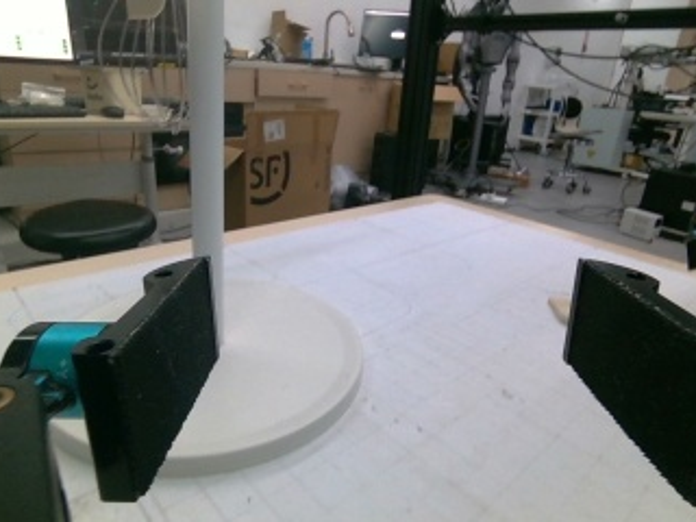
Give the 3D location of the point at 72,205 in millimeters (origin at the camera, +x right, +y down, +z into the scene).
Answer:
(-741, -150, 1257)

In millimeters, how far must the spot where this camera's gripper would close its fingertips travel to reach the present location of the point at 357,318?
279

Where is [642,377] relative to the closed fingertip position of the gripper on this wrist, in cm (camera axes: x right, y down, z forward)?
(3.9, 1.3, -3.4)

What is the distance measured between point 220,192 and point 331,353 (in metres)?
0.128

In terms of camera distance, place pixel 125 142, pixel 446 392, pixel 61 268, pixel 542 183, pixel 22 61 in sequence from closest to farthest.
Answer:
pixel 446 392, pixel 61 268, pixel 22 61, pixel 125 142, pixel 542 183

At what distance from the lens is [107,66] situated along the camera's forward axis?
1.683 metres

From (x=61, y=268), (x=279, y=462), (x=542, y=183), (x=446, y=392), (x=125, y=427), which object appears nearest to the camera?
(x=125, y=427)

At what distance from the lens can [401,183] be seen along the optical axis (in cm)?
158.4

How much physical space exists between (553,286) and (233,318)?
12.73 inches

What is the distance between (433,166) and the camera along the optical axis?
11.911 ft

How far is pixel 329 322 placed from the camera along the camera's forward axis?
35.6 centimetres

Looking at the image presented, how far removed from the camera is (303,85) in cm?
296.4

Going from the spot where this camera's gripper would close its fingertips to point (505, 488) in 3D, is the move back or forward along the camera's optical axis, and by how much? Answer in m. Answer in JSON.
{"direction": "forward", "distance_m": 0.124}

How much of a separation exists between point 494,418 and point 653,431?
22.2 centimetres

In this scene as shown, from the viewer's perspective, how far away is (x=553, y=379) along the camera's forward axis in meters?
0.328

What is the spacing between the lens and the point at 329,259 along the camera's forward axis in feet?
1.651

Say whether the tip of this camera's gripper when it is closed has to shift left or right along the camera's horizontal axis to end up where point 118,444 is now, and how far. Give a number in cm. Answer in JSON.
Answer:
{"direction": "left", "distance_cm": 4.3}

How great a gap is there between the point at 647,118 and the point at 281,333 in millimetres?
5261

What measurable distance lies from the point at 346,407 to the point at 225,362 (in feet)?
0.271

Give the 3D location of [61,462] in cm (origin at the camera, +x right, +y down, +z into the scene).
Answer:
(-14.1, 9.9, 23.0)

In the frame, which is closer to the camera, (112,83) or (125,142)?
(112,83)

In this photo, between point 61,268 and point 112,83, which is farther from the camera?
point 112,83

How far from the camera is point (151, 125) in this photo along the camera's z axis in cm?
149.3

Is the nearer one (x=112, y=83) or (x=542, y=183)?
(x=112, y=83)

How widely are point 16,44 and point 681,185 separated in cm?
317.3

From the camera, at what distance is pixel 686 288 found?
50.8cm

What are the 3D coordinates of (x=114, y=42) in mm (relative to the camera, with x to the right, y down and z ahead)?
(-842, -788, 1675)
